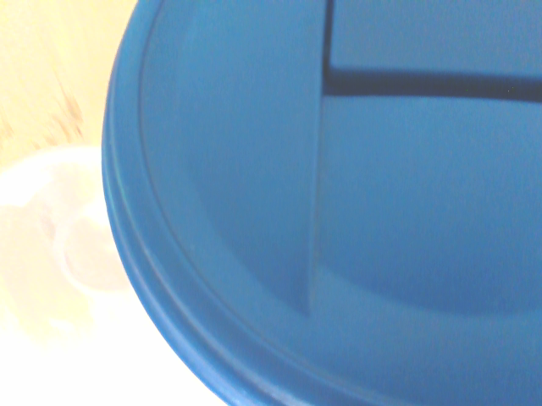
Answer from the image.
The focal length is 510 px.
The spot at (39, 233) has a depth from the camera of 15.4 inches.
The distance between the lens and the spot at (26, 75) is 15.1 inches.
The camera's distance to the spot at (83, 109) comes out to 15.4 inches.
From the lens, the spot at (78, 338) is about 16.1 inches away.
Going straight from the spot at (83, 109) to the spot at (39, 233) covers 3.9 inches.
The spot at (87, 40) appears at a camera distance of 15.2 inches.
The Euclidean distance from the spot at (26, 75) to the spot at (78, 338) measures 8.1 inches.
